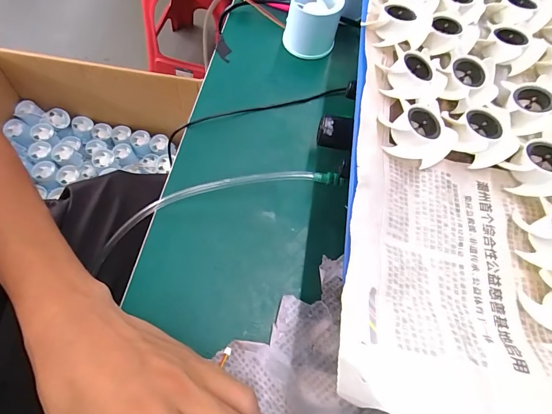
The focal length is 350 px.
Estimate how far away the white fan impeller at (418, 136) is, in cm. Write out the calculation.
Edge pixels: (389, 136), (458, 136)
Actual span ≈ 4.2 cm
Span in the image = 458 − 389 = 69 px
Distance from the camera = focal length × actual span ÷ span in the image = 350 × 4.2 ÷ 69 = 21.3 cm
